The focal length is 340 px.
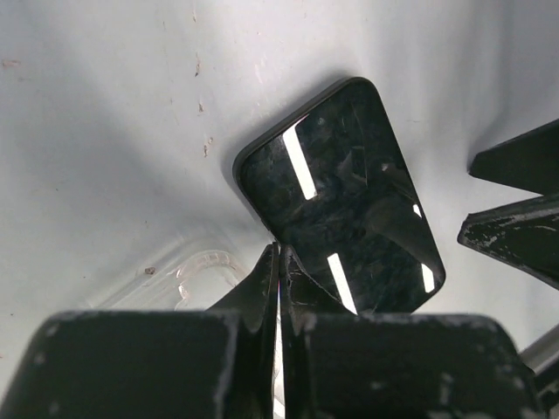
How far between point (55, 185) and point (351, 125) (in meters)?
0.12

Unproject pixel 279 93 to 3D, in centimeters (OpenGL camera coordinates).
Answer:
(-0.1, 4.8, -13.7)

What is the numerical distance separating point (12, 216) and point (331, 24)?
0.454 ft

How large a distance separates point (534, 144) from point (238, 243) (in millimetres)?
156

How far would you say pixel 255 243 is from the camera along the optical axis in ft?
0.52

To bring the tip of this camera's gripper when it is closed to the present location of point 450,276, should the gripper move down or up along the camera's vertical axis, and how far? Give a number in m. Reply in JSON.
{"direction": "down", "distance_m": 0.024}

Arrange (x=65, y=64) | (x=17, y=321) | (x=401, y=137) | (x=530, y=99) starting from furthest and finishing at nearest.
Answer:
(x=530, y=99), (x=401, y=137), (x=17, y=321), (x=65, y=64)

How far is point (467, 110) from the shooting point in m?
0.18

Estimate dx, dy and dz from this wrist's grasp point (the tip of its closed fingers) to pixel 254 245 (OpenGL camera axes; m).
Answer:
(-0.011, 0.002, -0.009)

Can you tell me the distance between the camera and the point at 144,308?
0.15m

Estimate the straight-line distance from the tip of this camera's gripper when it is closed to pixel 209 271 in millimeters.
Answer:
33

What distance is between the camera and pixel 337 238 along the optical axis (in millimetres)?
163

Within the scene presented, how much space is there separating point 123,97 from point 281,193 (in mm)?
68

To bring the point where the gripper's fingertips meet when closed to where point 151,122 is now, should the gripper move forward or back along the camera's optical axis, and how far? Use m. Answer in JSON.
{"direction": "back", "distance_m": 0.025}

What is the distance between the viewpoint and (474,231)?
0.14 metres

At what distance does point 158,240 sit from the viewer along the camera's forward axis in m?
0.14

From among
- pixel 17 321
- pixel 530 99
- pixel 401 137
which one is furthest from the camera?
pixel 530 99

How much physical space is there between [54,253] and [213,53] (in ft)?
0.31

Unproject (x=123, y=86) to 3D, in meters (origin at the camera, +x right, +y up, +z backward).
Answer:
(-0.055, 0.043, -0.117)

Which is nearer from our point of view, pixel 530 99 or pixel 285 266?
pixel 285 266

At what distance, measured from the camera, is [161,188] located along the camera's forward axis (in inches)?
5.26

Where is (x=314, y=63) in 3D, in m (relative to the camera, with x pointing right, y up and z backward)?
(0.013, 0.061, -0.138)

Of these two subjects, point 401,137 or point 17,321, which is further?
point 401,137

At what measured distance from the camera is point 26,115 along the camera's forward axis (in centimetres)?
11.0

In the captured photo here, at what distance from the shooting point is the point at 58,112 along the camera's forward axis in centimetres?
11.3

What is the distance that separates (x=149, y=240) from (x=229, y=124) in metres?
0.06
